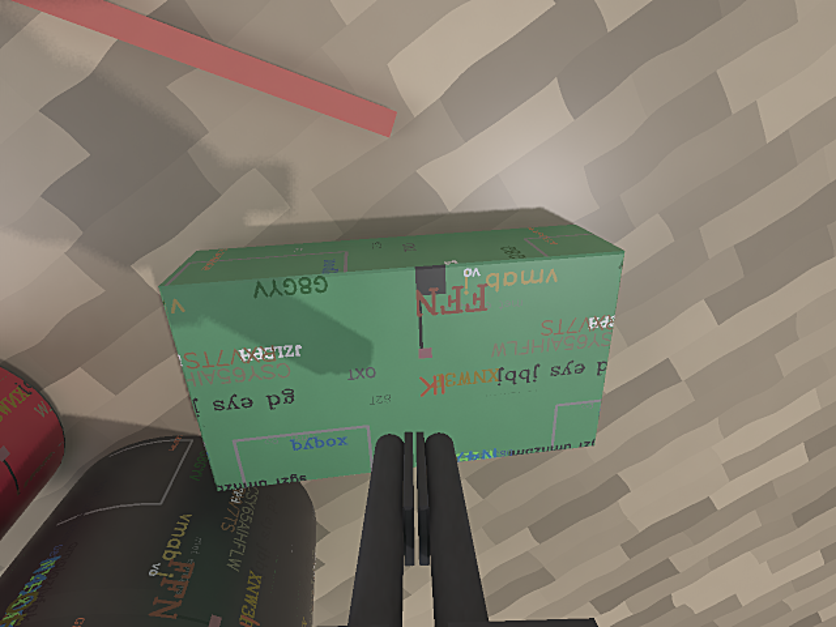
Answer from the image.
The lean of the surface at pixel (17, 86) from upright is 90 deg.
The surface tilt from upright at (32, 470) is 0 deg.
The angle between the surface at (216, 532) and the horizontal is 88 deg.
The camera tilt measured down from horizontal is 65 deg.
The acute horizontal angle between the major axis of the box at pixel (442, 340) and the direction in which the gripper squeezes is 1 deg.
